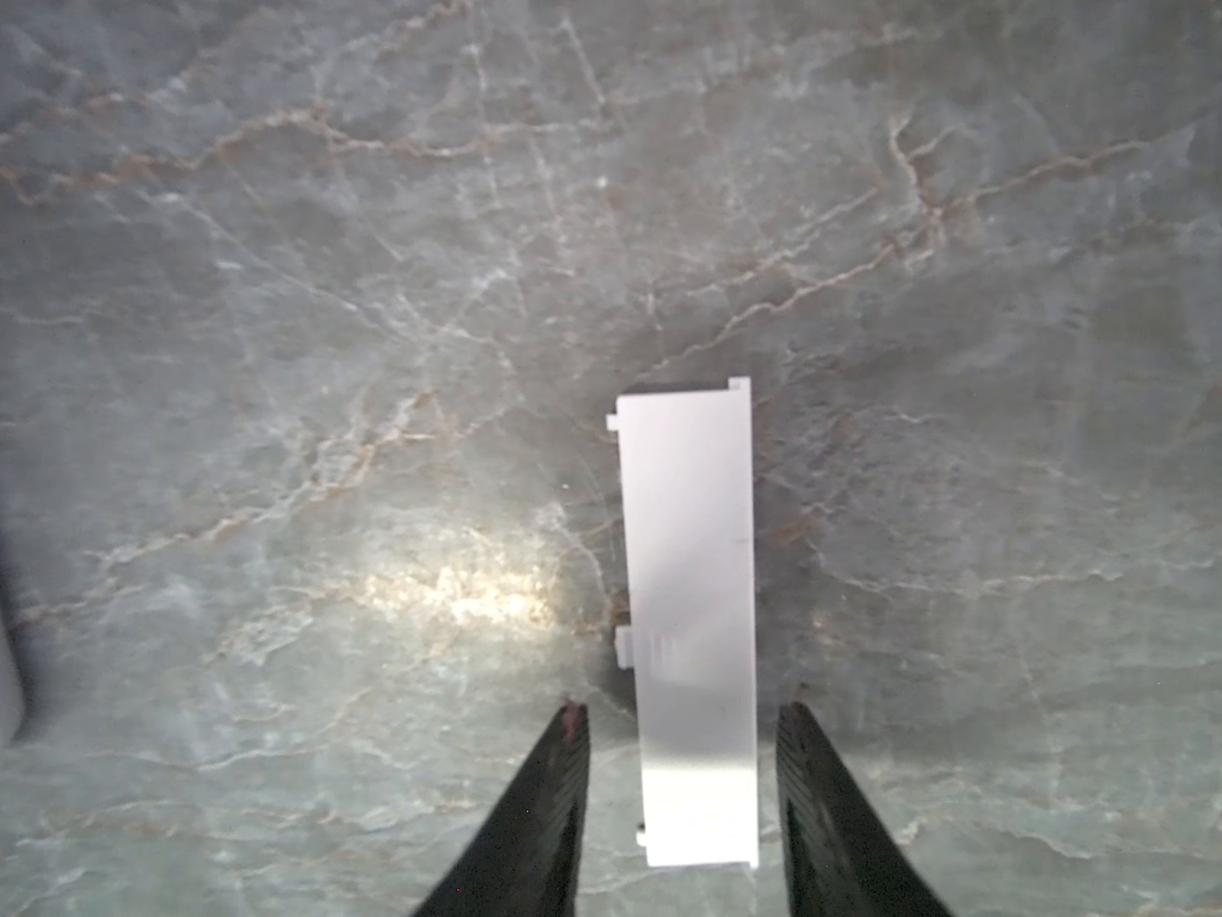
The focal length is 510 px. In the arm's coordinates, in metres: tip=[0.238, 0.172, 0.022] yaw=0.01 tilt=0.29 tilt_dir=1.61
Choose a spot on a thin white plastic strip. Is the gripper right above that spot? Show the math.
Thin white plastic strip: pixel (682, 431)
Going straight down, the gripper lands at: (681, 709)
Offset right in the picture ≈ 0.000 m
Offset up in the picture ≈ 0.053 m
Picture right, in the arm's axes = (cos(yaw), sin(yaw)) = (cos(0.01), sin(0.01)) = (1.000, 0.010)
Picture up, in the arm's axes = (-sin(yaw), cos(yaw)) = (-0.010, 1.000)
Move = offset right · picture right + offset up · picture up = 0.000 · (1.000, 0.010) + 0.053 · (-0.010, 1.000) = (-0.001, 0.053) m
Target = tip + move = (0.238, 0.172) + (-0.001, 0.053) = (0.237, 0.225) m
Distance to move = √((-0.001)² + 0.053²) = 0.053 m
Lined up (within 0.02 m)? 0.053 ≥ 0.02, so no
